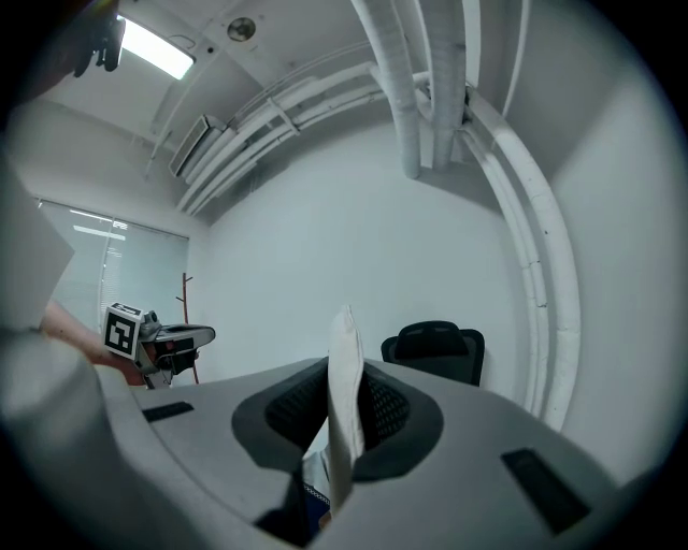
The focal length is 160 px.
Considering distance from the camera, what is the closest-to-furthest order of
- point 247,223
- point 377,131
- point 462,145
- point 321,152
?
point 462,145, point 377,131, point 321,152, point 247,223

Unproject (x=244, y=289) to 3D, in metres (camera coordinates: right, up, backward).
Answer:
(-0.937, -0.113, -1.409)

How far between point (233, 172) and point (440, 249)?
203.9 cm

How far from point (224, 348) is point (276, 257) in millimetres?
1237

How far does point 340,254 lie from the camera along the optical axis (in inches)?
41.91

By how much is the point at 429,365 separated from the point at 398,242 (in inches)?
27.26

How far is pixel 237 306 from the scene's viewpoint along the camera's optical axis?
1.429 metres

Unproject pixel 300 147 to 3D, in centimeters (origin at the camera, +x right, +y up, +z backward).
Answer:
(-43.8, 133.6, -138.2)

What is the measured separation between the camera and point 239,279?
1460 millimetres

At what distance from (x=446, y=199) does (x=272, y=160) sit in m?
1.811

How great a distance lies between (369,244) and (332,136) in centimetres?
115.8

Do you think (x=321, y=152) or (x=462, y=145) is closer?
(x=462, y=145)

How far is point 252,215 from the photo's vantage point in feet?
4.963

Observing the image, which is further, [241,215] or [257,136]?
[241,215]

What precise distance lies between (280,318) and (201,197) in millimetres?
1859

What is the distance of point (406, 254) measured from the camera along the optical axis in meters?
0.902

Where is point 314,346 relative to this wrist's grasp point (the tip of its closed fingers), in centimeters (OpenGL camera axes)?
(-19.0, -42.1, -95.4)

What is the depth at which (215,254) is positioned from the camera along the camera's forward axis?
1737mm

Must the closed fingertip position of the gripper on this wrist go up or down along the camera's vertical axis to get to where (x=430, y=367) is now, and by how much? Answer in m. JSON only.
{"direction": "down", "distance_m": 0.386}

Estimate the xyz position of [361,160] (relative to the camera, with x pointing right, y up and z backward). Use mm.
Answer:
(143, 902, -1090)

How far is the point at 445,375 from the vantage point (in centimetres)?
62.7

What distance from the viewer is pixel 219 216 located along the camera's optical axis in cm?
184.3

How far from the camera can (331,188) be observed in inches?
45.61

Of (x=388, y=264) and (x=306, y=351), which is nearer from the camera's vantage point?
(x=388, y=264)

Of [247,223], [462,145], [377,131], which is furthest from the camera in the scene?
[247,223]

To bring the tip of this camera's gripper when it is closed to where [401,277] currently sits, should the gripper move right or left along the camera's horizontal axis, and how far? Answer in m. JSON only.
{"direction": "right", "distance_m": 0.340}

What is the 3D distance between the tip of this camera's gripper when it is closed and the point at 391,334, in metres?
0.868
